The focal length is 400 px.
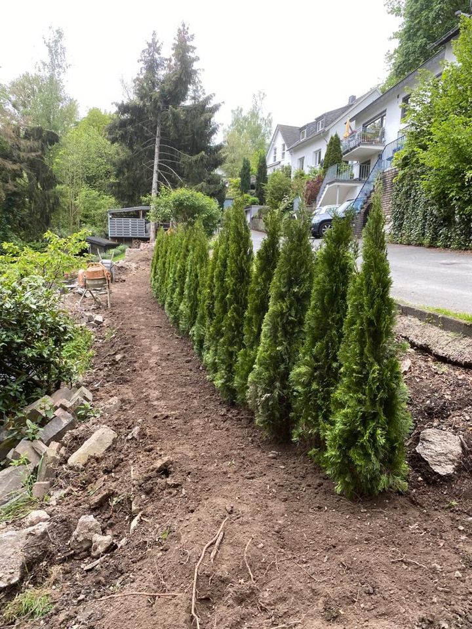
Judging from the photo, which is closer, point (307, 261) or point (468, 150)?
point (307, 261)

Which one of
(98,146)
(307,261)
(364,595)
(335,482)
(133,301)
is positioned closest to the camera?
(364,595)

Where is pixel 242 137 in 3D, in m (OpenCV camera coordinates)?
(0.76, -21.70, 48.88)

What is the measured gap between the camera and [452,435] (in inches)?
95.3

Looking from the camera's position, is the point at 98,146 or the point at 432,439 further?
the point at 98,146

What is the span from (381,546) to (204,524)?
0.93 meters

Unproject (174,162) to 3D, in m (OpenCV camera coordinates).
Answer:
(-4.27, -10.47, 27.45)

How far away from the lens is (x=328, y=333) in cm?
261

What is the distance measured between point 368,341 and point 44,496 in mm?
2763

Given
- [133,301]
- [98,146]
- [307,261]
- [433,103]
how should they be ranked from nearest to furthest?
[307,261]
[133,301]
[433,103]
[98,146]

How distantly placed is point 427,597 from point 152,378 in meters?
3.98

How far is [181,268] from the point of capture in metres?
7.62

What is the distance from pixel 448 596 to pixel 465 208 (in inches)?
470

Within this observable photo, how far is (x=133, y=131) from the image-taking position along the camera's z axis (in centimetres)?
2602

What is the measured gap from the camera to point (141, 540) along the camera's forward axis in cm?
229

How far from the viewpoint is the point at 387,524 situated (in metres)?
2.04

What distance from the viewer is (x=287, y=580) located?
5.88ft

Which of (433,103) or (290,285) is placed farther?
(433,103)

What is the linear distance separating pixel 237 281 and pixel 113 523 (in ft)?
8.02

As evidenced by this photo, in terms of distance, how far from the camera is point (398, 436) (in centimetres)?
222

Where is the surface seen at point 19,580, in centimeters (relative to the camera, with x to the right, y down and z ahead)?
(-124, 152, 227)

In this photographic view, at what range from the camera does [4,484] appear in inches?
135

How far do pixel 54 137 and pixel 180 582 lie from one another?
33591mm
